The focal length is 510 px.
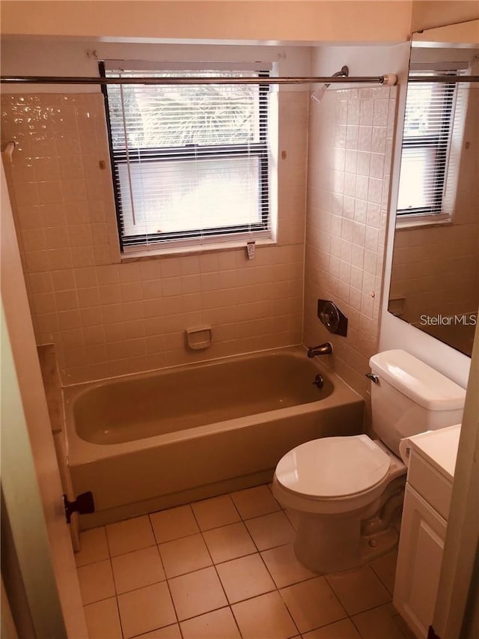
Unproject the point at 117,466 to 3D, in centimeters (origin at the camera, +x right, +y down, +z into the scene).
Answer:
(-56, 68, 234)

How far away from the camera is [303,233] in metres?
3.03

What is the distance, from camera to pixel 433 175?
2.01 meters

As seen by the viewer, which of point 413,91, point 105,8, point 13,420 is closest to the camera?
point 13,420

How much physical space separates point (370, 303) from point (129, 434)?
1537 millimetres

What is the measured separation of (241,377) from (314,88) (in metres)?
1.70

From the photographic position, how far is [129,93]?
253 cm

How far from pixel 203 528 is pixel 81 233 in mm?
1583

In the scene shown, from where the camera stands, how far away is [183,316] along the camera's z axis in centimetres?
296

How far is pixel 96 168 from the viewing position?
253cm

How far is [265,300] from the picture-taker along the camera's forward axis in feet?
10.2

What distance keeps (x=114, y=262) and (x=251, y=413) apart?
1.22 metres

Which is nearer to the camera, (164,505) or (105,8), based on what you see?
(105,8)

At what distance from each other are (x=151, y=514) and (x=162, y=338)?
0.97m

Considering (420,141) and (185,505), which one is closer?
(420,141)

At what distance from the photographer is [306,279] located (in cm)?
311

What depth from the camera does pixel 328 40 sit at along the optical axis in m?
1.91

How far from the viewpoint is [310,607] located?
2.01m

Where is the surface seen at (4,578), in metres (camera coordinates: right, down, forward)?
(-0.34, 0.37, 0.73)

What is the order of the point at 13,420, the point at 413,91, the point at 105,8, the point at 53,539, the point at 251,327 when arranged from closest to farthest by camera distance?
1. the point at 13,420
2. the point at 53,539
3. the point at 105,8
4. the point at 413,91
5. the point at 251,327

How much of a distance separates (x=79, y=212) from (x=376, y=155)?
1466 mm

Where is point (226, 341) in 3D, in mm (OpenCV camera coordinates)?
(-80, 133, 3109)

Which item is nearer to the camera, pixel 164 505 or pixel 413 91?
pixel 413 91
